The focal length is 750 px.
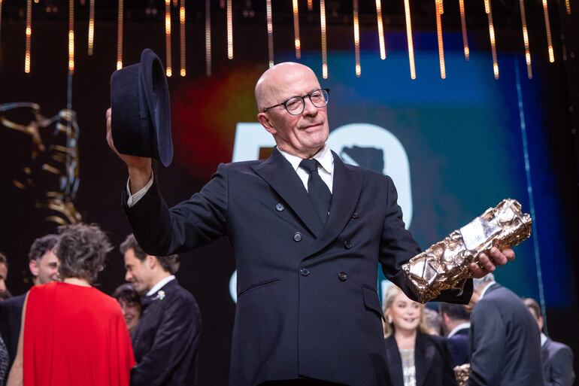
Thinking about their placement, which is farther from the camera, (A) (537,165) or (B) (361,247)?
(A) (537,165)

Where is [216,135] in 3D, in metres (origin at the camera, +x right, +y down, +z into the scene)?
(-0.54, -0.42, 5.52)

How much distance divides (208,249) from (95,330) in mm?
2129

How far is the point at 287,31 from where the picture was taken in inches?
228

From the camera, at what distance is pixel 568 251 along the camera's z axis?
564cm

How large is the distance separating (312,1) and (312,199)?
14.2 feet

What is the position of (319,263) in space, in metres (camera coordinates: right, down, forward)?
(0.06, 0.15, 1.62)

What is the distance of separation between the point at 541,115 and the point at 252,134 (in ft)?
7.43

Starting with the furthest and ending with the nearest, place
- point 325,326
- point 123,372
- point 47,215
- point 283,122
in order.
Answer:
point 47,215 > point 123,372 > point 283,122 > point 325,326

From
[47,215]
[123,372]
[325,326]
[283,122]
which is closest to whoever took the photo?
[325,326]

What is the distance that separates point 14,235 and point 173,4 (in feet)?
6.80

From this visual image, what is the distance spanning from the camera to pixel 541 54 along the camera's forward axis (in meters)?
5.93

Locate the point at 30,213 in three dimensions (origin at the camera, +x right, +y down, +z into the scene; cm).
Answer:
(-184, 14, 530)

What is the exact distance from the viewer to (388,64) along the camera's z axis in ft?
19.0

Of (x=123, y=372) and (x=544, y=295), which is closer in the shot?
(x=123, y=372)

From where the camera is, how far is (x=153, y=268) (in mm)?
3920

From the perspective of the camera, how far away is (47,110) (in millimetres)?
5445

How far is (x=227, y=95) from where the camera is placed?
5.61 metres

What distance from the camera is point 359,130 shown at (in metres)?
5.64

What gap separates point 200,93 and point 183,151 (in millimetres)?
466

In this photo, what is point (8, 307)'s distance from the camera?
3316 millimetres

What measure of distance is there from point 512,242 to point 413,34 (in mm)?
4517

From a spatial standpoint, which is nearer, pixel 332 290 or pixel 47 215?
pixel 332 290
